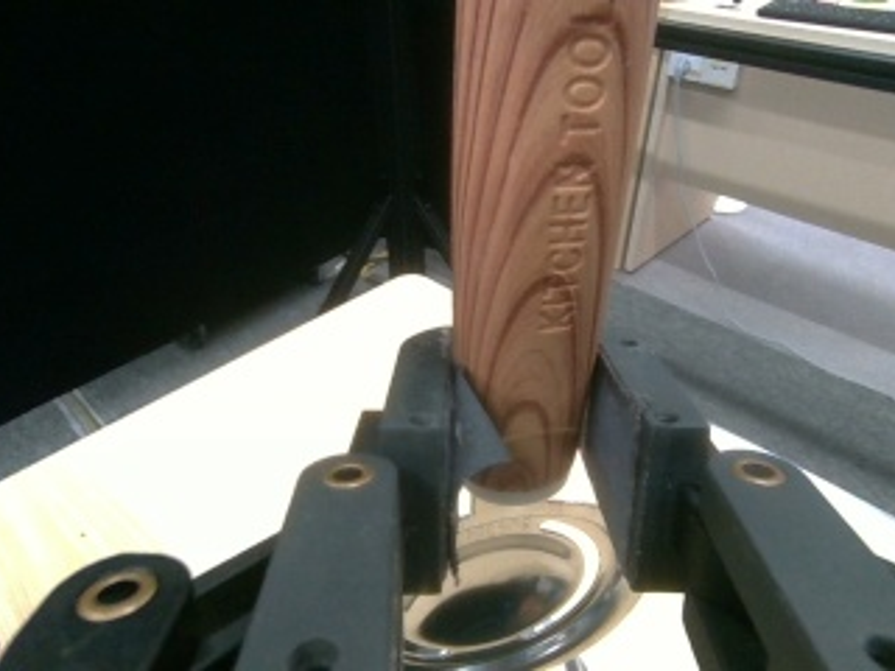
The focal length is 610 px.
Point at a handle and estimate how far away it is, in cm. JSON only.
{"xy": [543, 211], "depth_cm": 8.1}
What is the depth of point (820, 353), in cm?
164.0
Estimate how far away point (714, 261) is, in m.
2.005
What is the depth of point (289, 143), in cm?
139.6
